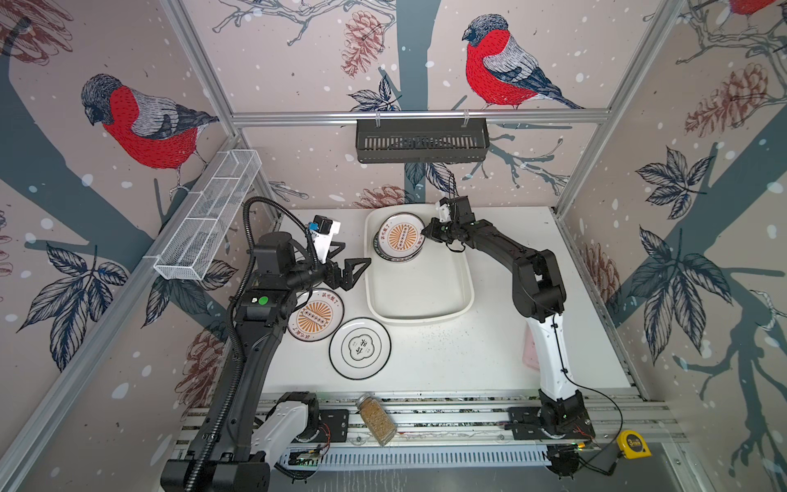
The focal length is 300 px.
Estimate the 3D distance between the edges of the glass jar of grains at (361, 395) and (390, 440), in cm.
12.3
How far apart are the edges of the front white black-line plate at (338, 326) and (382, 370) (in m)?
0.182
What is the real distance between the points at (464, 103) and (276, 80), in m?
0.580
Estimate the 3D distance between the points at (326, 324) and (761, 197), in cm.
102.3
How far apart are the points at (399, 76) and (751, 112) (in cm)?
77.8
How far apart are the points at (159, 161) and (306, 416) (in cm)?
67.7
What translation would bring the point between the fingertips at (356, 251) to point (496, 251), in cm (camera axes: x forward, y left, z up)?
1.0, -33.1, 0.1
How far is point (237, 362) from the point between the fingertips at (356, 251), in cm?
33.2
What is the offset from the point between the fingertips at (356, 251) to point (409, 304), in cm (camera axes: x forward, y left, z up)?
25.2, -13.0, -17.9
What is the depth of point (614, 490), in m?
0.677
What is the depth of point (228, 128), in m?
0.950
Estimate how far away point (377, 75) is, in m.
0.880
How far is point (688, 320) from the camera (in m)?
0.697
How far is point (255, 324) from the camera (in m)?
0.475
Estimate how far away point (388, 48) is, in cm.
82.9
